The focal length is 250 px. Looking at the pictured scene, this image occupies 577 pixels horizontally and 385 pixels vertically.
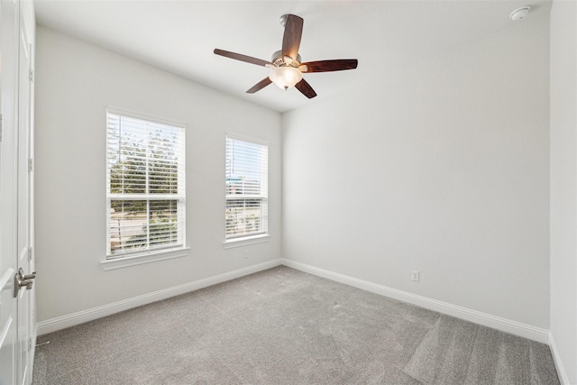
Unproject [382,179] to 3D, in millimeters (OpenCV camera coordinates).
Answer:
(1230, -165, 3289)

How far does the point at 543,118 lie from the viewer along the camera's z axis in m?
2.22

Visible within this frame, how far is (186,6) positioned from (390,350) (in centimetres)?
336

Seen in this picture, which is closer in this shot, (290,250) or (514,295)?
(514,295)

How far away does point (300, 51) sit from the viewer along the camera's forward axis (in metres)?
2.73

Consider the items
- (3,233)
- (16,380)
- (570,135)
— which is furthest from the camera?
(570,135)

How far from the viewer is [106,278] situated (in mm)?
2676

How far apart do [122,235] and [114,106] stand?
1.41 meters

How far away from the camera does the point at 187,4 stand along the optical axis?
82.2 inches

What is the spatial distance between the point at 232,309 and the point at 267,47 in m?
2.88

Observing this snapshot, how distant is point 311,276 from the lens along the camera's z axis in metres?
3.99

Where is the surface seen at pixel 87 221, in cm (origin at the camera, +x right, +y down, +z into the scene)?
(-204, 29, 255)

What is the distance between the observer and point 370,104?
339 cm

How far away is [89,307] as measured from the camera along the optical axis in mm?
2562

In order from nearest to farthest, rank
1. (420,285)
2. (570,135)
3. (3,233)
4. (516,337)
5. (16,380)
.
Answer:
(3,233), (16,380), (570,135), (516,337), (420,285)

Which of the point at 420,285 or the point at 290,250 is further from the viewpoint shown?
the point at 290,250

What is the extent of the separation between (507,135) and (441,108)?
0.67 m

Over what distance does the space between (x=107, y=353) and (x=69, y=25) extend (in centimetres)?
292

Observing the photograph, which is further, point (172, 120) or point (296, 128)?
point (296, 128)

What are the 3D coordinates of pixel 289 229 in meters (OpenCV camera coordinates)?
(0.02, 0.66, 4.50)

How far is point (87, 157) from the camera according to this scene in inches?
101

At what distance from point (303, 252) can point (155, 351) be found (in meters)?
2.58

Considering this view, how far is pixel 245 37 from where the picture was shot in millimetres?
2500
